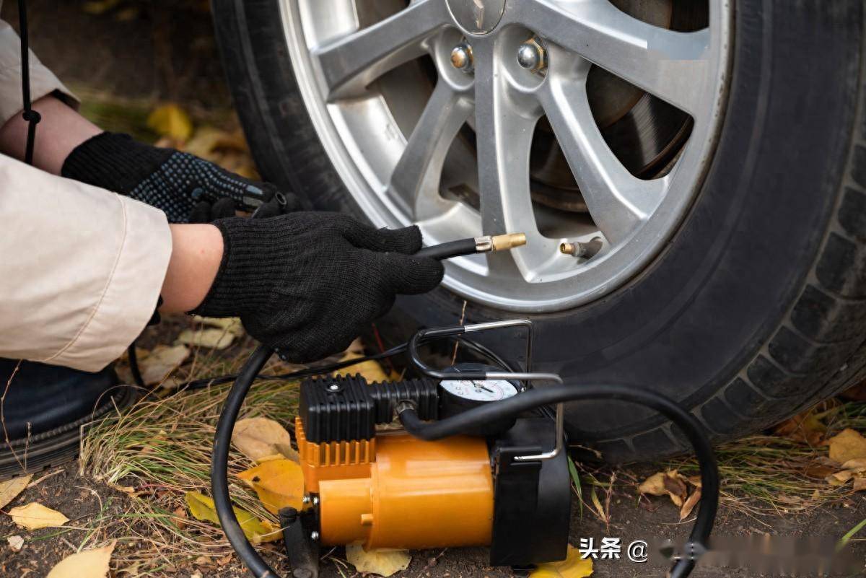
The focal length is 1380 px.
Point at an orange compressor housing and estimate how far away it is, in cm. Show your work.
Location: (401, 490)
Edge pixels: (304, 479), (493, 500)
Apparent span = √((493 - 304)² + (500 - 479)²) = 190 px
Real span ≈ 12.1 cm
Distance from the camera = focal length × real span / apparent span = 1380 × 12.1 / 190 = 87.9 cm
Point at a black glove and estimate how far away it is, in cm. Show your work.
Location: (313, 279)
Edge pixels: (209, 290), (442, 268)
Apparent span = √((442 - 209)² + (290 - 268)²) = 234 px
Real span ≈ 16.0 cm
Distance from the camera = focal length × real span / apparent span = 1380 × 16.0 / 234 = 94.4 cm
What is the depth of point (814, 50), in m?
0.814
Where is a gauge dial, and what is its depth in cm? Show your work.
Location: (480, 388)
Edge pixels: (439, 384), (516, 391)
Apparent span = √((516 - 439)² + (391 - 384)²) = 77 px
Real span ≈ 5.1 cm
Distance from the camera = focal length × real span / apparent span = 1380 × 5.1 / 77 = 91.4 cm
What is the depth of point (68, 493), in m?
0.979
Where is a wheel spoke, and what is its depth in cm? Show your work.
Location: (506, 166)
Edge pixels: (486, 42), (525, 278)
Apparent span = √((525 - 486)² + (278 - 42)²) = 239 px
Real span ≈ 17.7 cm
Distance from the camera = focal length × real span / apparent span = 1380 × 17.7 / 239 = 102.2 cm
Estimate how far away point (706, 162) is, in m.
0.882
